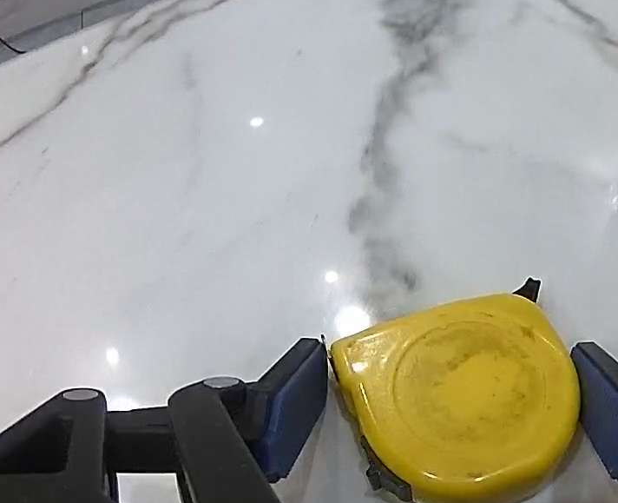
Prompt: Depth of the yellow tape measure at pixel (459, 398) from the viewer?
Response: 12.0 centimeters

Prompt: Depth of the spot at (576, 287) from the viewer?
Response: 17.2 centimeters

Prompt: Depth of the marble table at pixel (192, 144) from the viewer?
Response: 23.3 centimeters

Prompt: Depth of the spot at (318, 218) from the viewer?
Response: 20.2 centimeters

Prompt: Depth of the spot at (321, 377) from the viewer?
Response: 13.2 centimeters

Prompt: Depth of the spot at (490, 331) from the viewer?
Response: 12.7 centimeters

